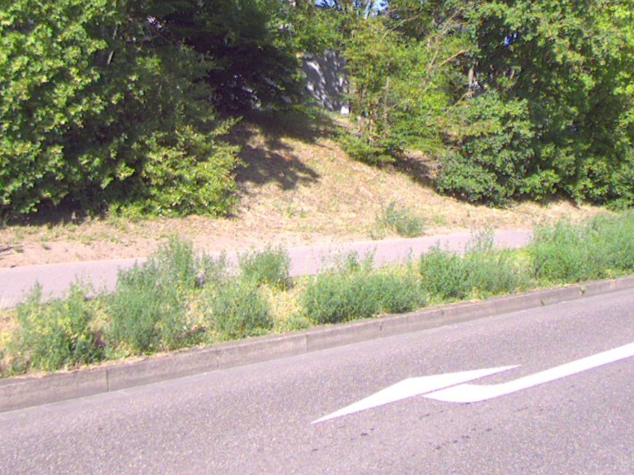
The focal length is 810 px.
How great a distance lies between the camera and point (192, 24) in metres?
16.0

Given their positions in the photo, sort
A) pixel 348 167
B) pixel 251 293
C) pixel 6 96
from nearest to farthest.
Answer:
pixel 251 293 < pixel 6 96 < pixel 348 167

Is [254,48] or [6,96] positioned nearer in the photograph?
[6,96]

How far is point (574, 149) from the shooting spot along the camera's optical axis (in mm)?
20985

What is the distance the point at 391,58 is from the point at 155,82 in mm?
9193

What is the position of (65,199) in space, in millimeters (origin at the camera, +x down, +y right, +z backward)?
(-538, -3797, -11847)

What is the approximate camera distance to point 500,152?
18401mm

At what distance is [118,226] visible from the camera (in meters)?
11.4

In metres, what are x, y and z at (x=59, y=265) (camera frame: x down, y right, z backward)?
(0.33, -3.03, -9.31)

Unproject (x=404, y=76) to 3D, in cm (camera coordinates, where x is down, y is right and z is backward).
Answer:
(-397, 220, -2076)

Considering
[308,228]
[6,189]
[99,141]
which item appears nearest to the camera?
[6,189]

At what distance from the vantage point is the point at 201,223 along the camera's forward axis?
41.0ft

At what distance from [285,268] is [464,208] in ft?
27.5

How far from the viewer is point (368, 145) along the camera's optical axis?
59.6 ft

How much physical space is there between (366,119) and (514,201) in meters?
3.86

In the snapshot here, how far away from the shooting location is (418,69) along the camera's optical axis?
72.8 ft

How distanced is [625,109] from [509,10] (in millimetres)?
6668

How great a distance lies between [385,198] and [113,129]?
20.9 ft

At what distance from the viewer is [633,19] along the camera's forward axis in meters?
20.7

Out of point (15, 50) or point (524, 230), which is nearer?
point (15, 50)

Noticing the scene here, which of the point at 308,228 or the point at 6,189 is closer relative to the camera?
the point at 6,189

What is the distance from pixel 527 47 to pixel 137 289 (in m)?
14.0

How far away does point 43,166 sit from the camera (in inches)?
403
